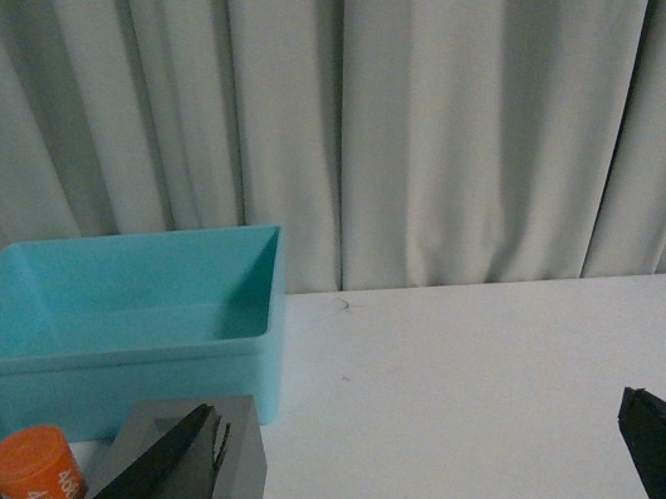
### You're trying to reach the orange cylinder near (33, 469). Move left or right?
left

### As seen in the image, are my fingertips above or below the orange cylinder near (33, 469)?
above

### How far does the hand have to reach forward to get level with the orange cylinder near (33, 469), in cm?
14.8 centimeters

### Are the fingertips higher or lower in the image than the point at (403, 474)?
higher

